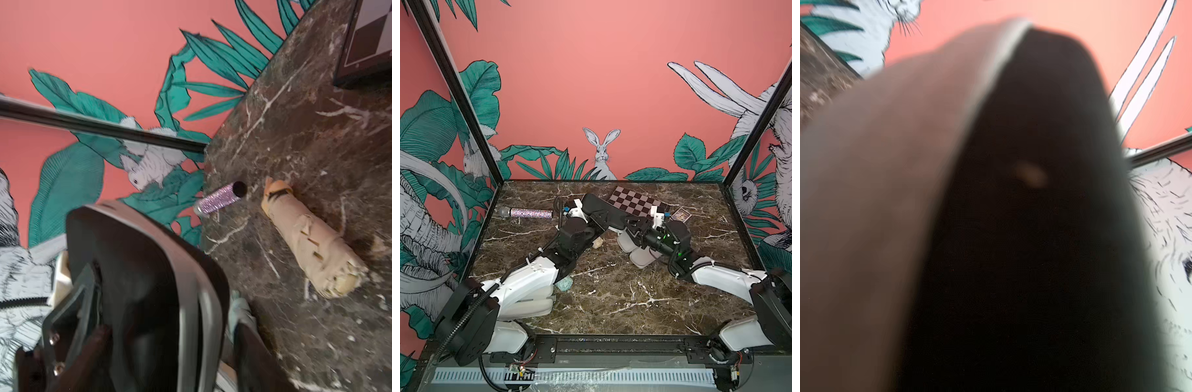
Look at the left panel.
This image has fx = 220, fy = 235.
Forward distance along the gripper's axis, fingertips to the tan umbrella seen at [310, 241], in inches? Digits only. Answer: 5.5
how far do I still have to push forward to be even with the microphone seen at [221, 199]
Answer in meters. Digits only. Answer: 0.399
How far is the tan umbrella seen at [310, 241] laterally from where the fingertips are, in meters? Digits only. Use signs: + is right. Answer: 0.152
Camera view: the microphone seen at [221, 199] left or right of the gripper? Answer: right
